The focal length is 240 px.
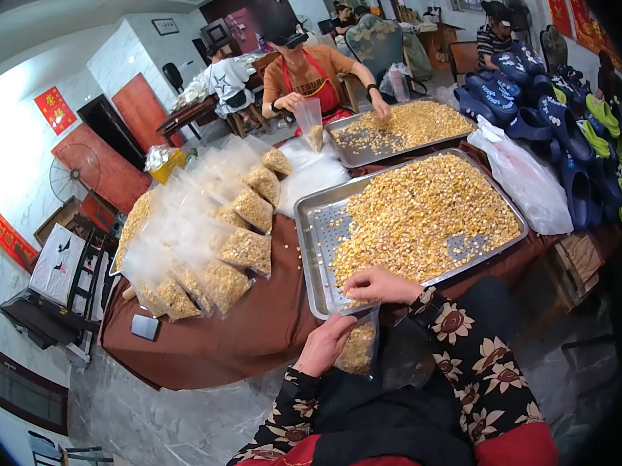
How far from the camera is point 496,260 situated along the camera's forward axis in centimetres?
45.1

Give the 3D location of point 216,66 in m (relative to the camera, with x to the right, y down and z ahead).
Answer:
(-1.087, -1.972, 2.173)

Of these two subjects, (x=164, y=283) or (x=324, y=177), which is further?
(x=324, y=177)

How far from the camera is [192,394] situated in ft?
3.648

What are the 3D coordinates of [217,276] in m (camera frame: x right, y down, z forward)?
(-0.247, 0.118, 0.596)

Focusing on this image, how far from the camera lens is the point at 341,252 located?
2.013 feet

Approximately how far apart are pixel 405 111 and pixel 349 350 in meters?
0.979

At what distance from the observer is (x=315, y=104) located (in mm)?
850

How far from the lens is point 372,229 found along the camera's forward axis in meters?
0.605

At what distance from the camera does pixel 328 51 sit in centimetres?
93.2

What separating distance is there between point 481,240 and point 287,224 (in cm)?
57.7

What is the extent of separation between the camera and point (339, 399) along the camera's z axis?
44.4cm

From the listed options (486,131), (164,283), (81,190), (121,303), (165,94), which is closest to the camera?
(164,283)

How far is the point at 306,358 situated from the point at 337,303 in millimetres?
186

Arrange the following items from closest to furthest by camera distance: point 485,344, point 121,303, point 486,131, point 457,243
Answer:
1. point 485,344
2. point 457,243
3. point 486,131
4. point 121,303

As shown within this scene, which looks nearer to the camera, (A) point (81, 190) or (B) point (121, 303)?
(B) point (121, 303)

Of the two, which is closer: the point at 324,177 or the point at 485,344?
the point at 485,344

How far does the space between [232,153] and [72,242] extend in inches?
114.30

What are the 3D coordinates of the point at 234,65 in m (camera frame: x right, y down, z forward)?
(-0.873, -1.981, 2.221)

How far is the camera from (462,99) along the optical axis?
783 mm

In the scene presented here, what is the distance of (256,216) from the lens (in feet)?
2.338

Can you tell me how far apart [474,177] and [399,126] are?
452mm

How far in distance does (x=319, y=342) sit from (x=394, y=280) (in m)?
0.163
